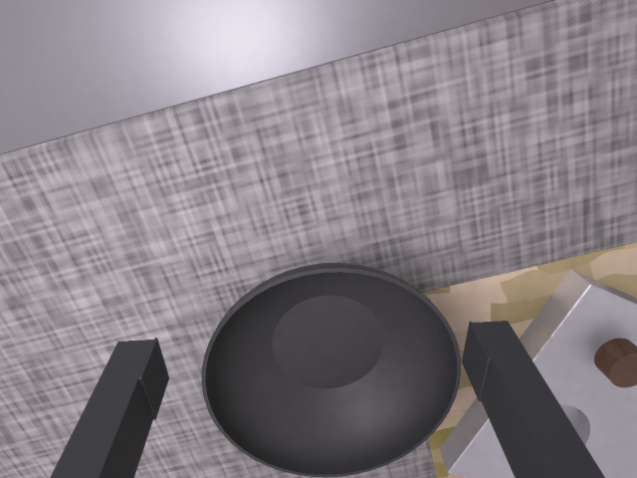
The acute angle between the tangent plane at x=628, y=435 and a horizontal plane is 0°.
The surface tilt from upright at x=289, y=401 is 58°.
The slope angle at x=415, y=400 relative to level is 49°.
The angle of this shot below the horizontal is 68°.
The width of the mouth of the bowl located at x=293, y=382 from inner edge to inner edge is 98 millimetres.
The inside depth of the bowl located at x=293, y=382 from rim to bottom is 26 millimetres.
